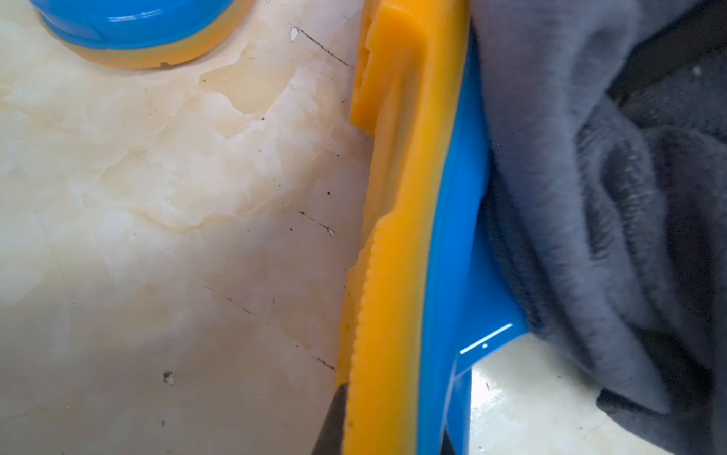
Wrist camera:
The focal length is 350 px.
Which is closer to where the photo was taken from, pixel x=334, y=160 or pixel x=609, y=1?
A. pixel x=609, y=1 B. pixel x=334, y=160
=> A
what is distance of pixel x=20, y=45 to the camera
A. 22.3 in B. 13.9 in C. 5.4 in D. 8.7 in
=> C
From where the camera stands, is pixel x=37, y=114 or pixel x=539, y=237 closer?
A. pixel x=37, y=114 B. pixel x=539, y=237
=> B
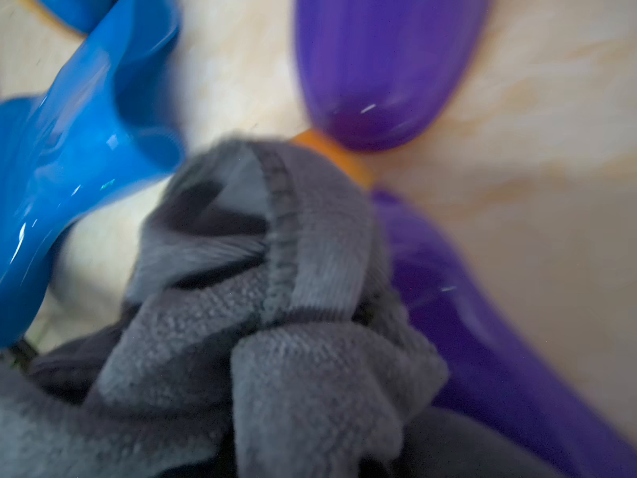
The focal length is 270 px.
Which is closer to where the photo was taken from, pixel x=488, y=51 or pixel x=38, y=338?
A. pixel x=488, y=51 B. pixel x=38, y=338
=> A
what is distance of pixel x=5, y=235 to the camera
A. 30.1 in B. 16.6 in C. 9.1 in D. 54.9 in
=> C
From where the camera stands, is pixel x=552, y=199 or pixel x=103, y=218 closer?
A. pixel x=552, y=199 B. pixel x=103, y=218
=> A
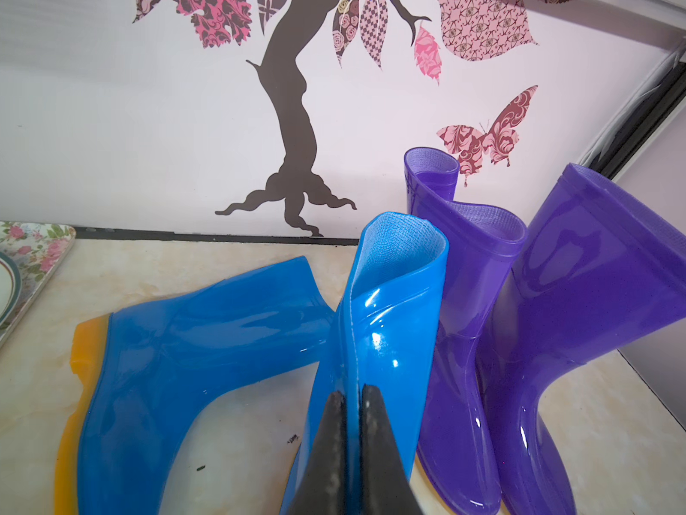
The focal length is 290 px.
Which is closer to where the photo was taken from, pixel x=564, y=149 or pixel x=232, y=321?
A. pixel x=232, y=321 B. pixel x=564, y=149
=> A
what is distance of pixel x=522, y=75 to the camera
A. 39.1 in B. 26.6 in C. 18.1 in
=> C
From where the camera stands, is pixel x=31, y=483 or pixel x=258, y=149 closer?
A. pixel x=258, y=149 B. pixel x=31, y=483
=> B
